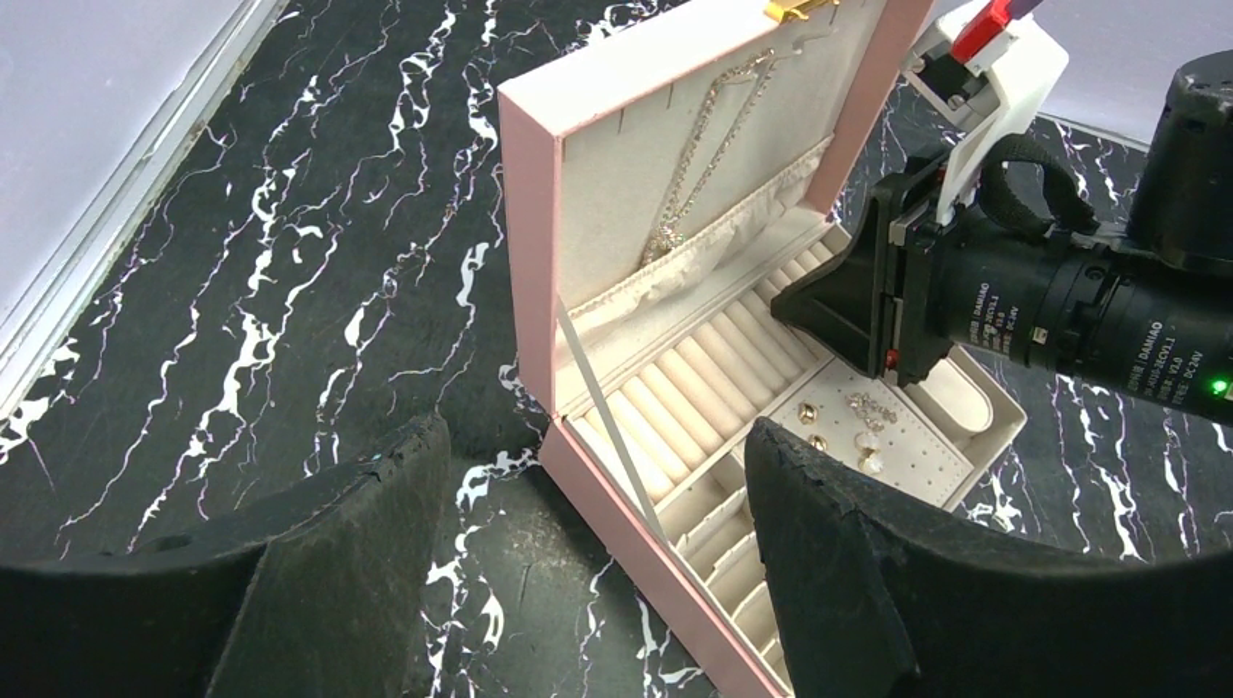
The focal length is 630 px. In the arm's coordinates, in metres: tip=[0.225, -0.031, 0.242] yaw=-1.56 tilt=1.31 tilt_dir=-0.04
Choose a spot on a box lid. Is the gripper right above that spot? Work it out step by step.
Box lid: pixel (695, 93)
Spot straight below the gripper: (519, 555)
Error right in the picture ≈ 0.042 m
Error up in the picture ≈ 0.145 m
Picture right, in the arm's axes = (cos(yaw), sin(yaw)) = (cos(-1.56), sin(-1.56)) = (0.011, -1.000)
Picture up, in the arm's axes = (-sin(yaw), cos(yaw)) = (1.000, 0.011)
Move = error right × picture right + error up × picture up = 0.042 × (0.011, -1.000) + 0.145 × (1.000, 0.011) = (0.145, -0.040) m
Goal = tip + move = (0.225, -0.031) + (0.145, -0.040) = (0.370, -0.071) m
Length of the move = √(0.145² + (-0.040)²) = 0.150 m
Lined up (within 0.02 m)? 0.150 ≥ 0.02, so no
